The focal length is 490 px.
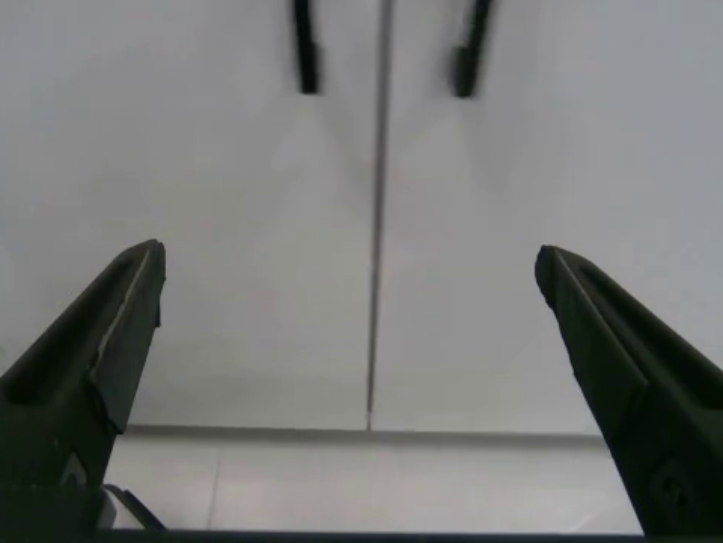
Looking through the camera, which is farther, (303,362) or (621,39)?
(303,362)

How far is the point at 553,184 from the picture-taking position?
32.7cm

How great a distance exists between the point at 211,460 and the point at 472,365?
357 mm

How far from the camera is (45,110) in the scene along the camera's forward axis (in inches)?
10.59

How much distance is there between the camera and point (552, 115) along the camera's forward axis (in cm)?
28.9

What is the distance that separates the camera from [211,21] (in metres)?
0.24

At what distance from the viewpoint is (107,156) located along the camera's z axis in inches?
11.64

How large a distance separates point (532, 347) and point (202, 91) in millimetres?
360

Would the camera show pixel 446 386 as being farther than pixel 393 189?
Yes

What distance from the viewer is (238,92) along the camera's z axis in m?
0.27

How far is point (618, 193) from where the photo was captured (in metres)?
0.34

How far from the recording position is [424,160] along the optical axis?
311 mm

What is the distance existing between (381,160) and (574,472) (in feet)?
1.64

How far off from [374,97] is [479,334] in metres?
0.25

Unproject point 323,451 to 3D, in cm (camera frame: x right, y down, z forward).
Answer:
(-5.0, 23.0, 62.5)

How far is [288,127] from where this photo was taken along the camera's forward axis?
0.29 metres

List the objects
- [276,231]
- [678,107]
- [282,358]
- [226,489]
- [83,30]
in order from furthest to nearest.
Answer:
1. [226,489]
2. [282,358]
3. [276,231]
4. [678,107]
5. [83,30]

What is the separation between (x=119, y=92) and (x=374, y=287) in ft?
0.76

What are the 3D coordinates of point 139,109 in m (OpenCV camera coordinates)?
(-0.129, -0.094, 0.273)

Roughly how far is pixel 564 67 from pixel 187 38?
19.8 cm

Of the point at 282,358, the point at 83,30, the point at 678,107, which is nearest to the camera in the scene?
the point at 83,30

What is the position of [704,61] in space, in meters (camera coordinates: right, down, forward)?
(0.176, -0.109, 0.268)

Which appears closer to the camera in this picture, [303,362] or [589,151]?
[589,151]
